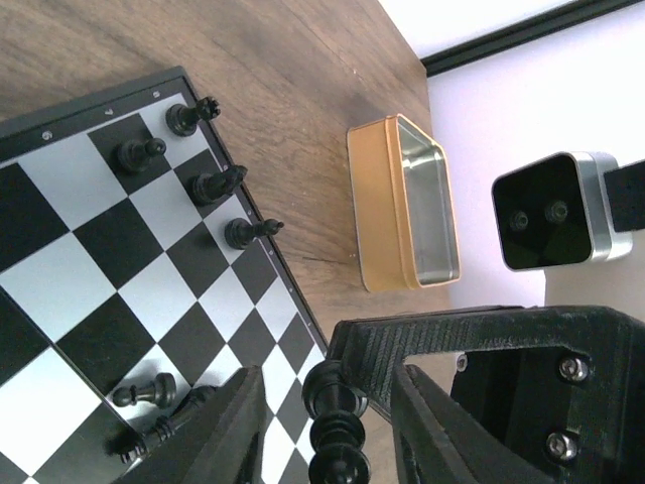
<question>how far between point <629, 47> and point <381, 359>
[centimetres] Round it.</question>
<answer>78 cm</answer>
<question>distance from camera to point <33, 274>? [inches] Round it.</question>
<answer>6 in</answer>
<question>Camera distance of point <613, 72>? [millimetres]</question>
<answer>635 mm</answer>
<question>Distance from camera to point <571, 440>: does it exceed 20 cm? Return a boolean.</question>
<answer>false</answer>
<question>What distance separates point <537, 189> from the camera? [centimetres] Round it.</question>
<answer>16 cm</answer>
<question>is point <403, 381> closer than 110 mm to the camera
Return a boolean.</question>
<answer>true</answer>
